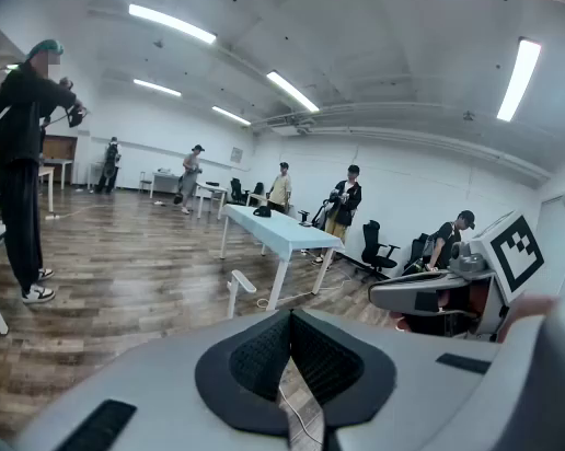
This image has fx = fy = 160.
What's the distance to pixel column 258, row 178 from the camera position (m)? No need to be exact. Approximately 6.0 m.
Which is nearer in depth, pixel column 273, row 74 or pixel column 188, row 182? Pixel column 273, row 74 is closer to the camera.
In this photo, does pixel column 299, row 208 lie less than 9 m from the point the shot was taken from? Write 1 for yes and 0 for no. 1
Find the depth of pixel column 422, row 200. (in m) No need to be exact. Looks like 2.5 m.
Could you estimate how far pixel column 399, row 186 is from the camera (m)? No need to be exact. Depth: 2.9 m.
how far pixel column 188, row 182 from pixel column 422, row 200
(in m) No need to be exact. My estimate is 5.0 m.
